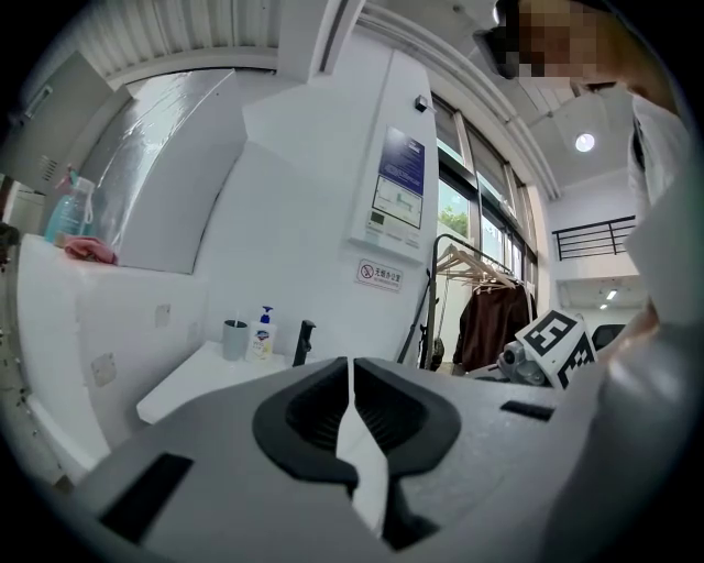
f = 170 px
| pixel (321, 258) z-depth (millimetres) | 711 |
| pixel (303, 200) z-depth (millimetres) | 691 |
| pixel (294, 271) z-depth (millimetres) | 667 |
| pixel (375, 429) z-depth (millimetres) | 73 |
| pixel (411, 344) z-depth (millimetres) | 804 |
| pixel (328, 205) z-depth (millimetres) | 731 |
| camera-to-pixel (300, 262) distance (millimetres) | 679 |
